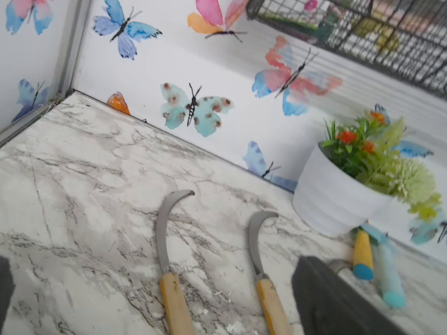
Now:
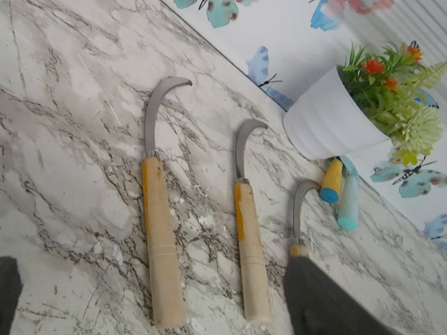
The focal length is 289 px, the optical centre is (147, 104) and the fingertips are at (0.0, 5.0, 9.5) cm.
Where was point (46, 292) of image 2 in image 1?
out of view
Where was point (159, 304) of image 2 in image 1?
out of view
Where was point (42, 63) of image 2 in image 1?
[62, 211]
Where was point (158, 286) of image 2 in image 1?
out of view
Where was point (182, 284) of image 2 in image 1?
out of view
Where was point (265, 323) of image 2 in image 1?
out of view
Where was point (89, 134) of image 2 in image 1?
[109, 265]
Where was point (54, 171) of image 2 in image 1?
[82, 307]
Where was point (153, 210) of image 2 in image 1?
[176, 327]
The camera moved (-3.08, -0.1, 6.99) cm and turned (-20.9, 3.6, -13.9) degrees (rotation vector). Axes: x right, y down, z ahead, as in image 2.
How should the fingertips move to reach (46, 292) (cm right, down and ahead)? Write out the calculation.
Same point in image 1: out of view, so can't triangulate
Depth ~ 19.1 cm
Right of the camera ~ -6.7 cm
Down from the camera ~ 11.7 cm
From the fingertips = (right, down, depth) - fingertips = (-6.7, 11.7, 19.1) - (0.0, 5.0, 9.5) = (-6.7, 6.7, 9.6) cm
Between the fingers? no
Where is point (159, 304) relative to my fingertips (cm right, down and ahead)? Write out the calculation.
Same point in image 1: out of view, so can't triangulate
Depth ~ 21.2 cm
Right of the camera ~ 0.9 cm
Down from the camera ~ 13.7 cm
From the fingertips = (right, down, depth) - fingertips = (0.9, 13.7, 21.2) - (0.0, 5.0, 9.5) = (0.9, 8.7, 11.7) cm
Between the fingers? no
